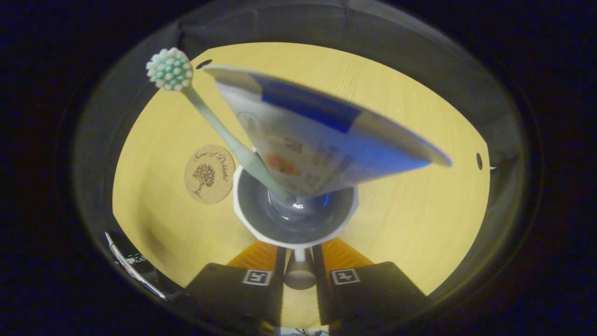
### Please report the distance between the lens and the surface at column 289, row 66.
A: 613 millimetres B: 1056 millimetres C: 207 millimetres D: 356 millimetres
C

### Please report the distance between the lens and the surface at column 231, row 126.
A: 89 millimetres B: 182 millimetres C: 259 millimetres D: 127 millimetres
B

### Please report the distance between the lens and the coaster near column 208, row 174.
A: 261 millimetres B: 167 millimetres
B

